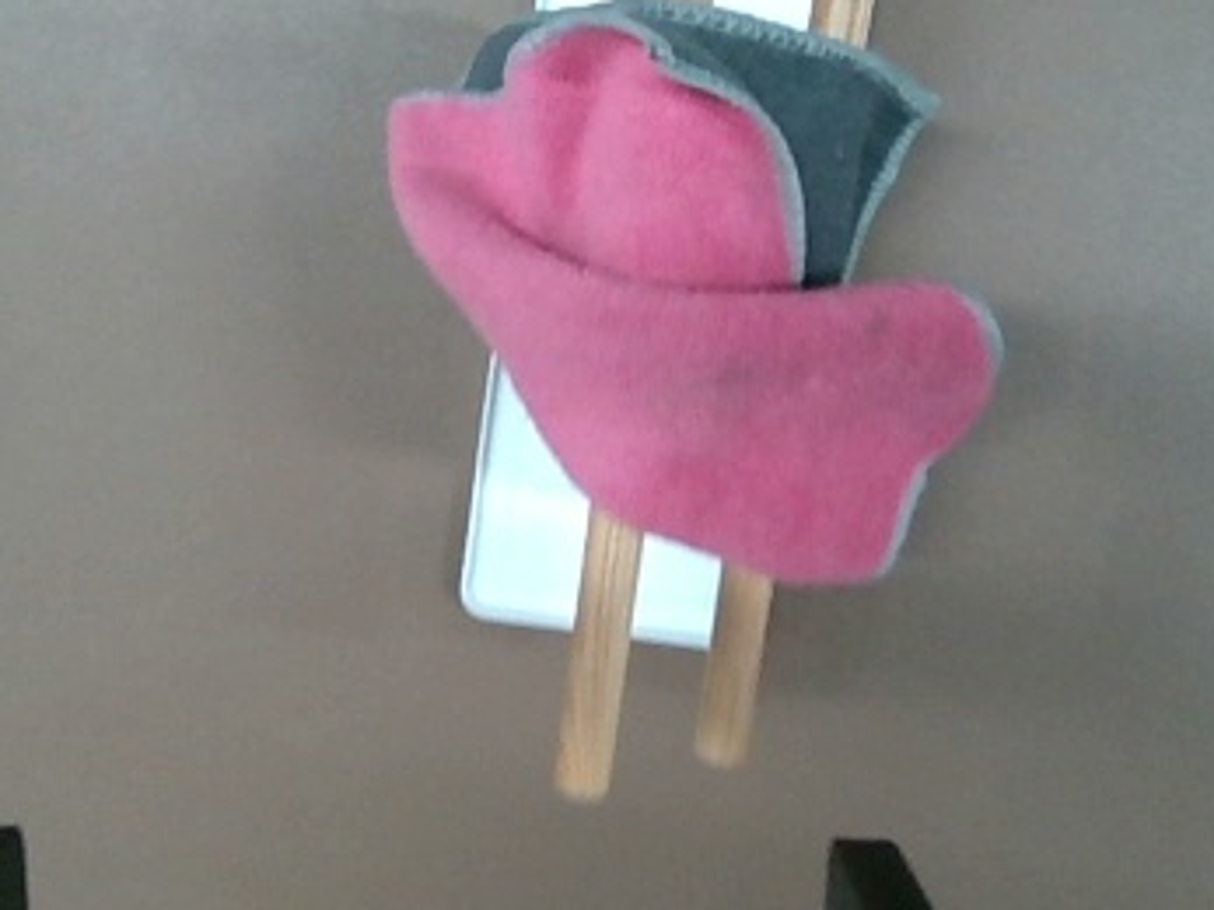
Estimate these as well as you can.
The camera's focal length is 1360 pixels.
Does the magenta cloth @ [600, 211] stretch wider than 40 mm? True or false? true
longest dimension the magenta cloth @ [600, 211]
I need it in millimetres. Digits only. 176
